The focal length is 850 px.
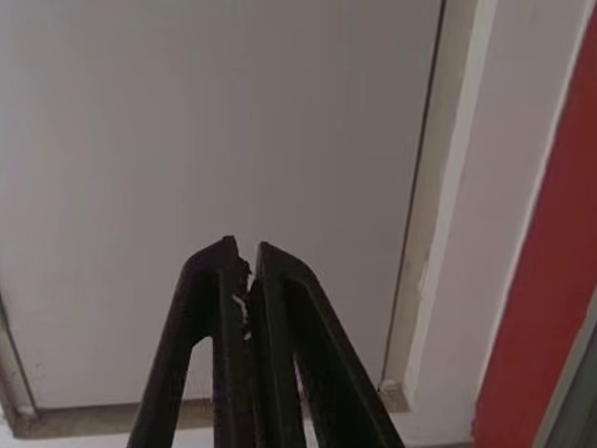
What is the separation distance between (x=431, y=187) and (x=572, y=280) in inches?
7.50

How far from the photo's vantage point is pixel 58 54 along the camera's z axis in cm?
82.0

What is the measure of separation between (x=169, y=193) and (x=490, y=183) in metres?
0.351

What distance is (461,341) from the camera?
3.774 ft

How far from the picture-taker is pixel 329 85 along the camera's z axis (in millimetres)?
895

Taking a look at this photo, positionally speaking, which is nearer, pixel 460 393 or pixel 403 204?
pixel 403 204

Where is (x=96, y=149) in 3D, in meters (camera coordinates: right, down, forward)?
(-0.217, -0.082, 0.903)

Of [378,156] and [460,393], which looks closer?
[378,156]

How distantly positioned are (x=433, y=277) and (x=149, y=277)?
34.6 centimetres

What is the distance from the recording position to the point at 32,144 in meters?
0.885

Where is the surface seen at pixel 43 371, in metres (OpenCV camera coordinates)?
(-0.352, 0.201, 1.136)

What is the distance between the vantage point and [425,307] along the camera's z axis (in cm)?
112.1

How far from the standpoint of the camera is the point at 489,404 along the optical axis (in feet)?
3.866

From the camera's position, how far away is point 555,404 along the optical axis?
0.954 meters

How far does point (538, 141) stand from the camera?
0.940 metres

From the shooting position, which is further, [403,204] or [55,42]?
[403,204]

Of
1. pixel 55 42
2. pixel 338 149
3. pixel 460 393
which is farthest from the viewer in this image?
pixel 460 393

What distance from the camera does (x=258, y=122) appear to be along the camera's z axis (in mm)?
913

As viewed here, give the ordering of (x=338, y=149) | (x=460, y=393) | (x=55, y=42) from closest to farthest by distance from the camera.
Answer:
(x=55, y=42), (x=338, y=149), (x=460, y=393)

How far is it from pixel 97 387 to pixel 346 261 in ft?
1.312

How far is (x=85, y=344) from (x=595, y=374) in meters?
0.616

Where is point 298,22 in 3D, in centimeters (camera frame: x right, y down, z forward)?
(-0.3, -19.2, 84.3)

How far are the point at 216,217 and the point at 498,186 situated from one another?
1.023 feet
